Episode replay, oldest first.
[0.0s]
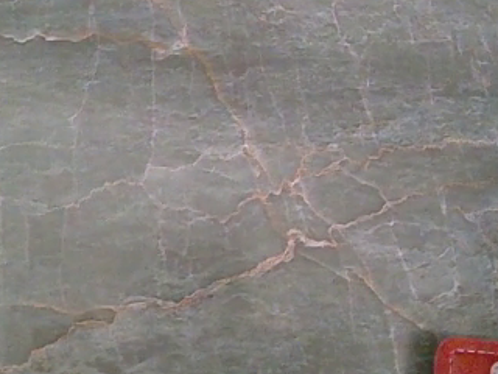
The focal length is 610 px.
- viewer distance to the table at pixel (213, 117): 18.0 cm
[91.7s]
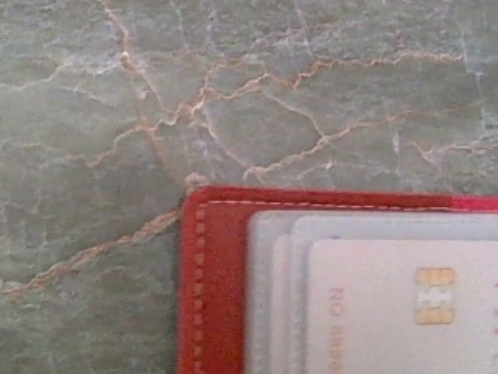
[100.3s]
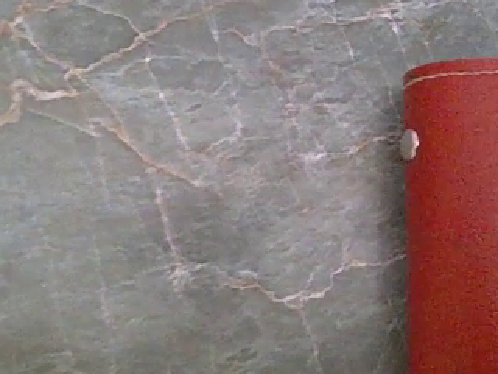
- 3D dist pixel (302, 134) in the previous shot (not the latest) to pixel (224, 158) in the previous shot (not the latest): 1.8 cm
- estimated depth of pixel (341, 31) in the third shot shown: 14.3 cm
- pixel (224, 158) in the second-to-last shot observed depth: 12.7 cm
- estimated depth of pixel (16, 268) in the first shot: 16.8 cm
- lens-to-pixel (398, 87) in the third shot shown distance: 14.3 cm
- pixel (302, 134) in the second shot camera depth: 13.1 cm
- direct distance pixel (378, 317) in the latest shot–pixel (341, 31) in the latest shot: 6.6 cm
